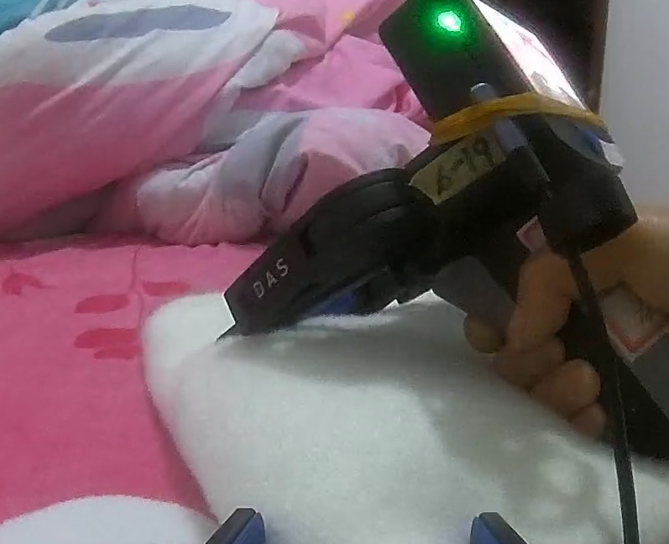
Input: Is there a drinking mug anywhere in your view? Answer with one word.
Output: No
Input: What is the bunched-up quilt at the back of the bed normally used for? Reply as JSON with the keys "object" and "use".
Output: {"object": "quilt", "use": "keeping warm in bed"}
Input: Calculate the distance from the point at (174, 118) to the white fleece garment at (416, 436). Give it in m.
Output: 0.587
Input: Tell me the distance between the camera and the point at (340, 58). Give it in m.
Output: 0.923
Input: Depth-wise, which is further back, the point at (174, 118) or the point at (496, 129)?
Output: point at (174, 118)
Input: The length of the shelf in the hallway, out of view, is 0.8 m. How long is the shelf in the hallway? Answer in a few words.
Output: 0.8 m long
Input: Report the depth value at the white fleece garment at (416, 436). Give it in m.
Output: 0.178
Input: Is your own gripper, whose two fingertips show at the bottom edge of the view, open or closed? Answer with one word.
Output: Open
